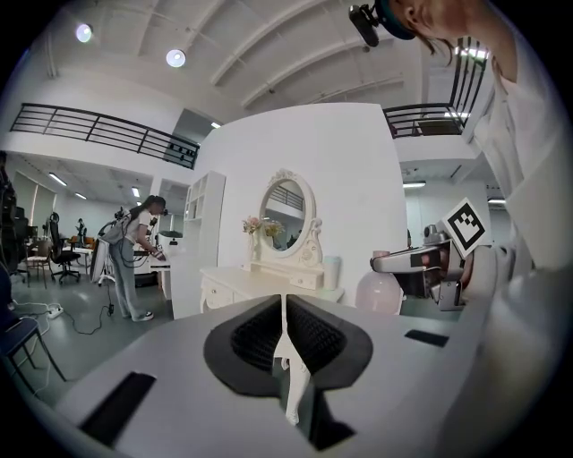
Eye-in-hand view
- From the camera, how far is point (405, 168)?
- Around 1.976 m.
- what is distance of point (228, 318) to the camera
- About 0.064 m from the camera.
- What is the distance between the camera and point (361, 225)?
- Roughly 0.726 m.
- How far is point (296, 106) from where the picture was taken?
- That's 1.138 m.
